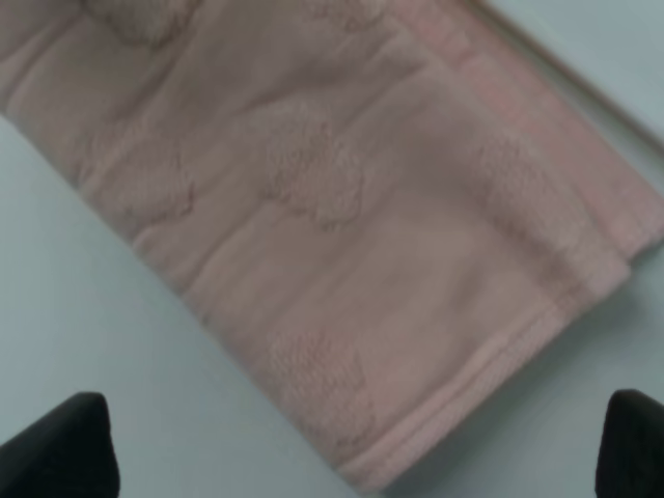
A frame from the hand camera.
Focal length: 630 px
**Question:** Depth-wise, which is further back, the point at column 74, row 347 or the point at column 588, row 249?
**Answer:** the point at column 74, row 347

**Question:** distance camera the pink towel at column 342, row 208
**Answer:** around 18.9 cm

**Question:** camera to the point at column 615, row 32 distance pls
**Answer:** around 18.5 cm

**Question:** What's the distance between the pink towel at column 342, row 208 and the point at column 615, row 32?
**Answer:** around 9.4 cm

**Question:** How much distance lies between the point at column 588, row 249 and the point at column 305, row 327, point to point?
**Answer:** around 8.4 cm

